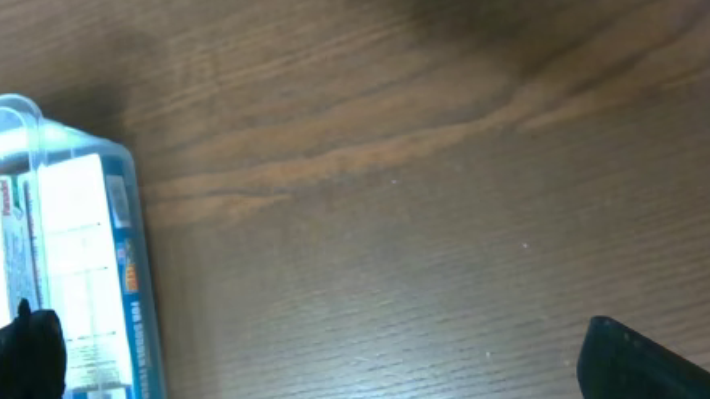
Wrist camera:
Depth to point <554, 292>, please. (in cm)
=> 29.1
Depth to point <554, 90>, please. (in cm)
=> 29.4
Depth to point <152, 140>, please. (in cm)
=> 33.9
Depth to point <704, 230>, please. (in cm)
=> 27.9
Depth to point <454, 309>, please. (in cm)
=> 30.0
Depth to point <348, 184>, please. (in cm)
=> 31.3
